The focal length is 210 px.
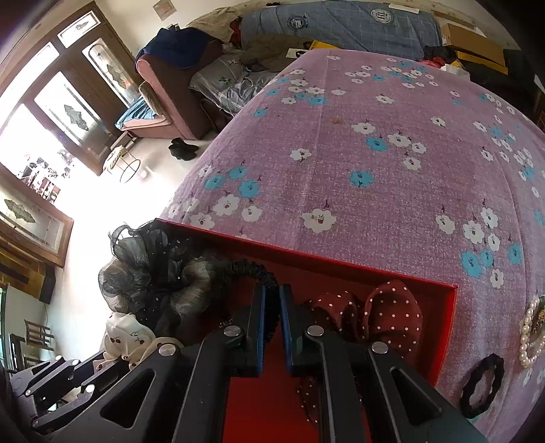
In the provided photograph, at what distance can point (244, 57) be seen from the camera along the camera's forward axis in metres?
1.098

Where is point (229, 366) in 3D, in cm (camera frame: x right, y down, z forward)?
(-1.4, 4.7, 6.4)

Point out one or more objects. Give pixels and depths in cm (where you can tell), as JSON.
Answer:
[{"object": "pearl bracelet", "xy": [526, 329]}, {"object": "red box", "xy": [446, 324]}, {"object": "counter", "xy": [341, 153], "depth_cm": 18.9}, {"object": "black hair tie", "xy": [484, 385]}, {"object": "black scrunchie", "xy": [254, 268], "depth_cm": 13.4}, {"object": "polka-dot scrunchie", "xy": [382, 317], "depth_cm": 9.5}]

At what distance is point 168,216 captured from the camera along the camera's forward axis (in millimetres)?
212

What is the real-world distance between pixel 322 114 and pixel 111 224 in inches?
82.39

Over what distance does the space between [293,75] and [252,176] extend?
0.232 metres

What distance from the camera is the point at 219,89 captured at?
108.2cm

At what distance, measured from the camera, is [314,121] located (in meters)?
0.219

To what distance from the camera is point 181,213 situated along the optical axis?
205mm

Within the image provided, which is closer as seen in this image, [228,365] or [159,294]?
[228,365]

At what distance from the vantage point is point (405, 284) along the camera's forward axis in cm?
10.2

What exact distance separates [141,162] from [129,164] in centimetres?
24.5

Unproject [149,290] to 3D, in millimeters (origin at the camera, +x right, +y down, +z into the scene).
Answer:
(-83, 39, 125)

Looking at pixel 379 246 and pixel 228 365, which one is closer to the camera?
pixel 228 365

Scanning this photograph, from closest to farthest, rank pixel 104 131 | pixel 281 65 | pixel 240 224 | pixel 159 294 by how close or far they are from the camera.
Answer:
pixel 159 294 < pixel 240 224 < pixel 281 65 < pixel 104 131

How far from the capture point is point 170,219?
0.682ft

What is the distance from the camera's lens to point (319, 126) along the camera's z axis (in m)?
0.213

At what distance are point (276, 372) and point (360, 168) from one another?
0.185 m
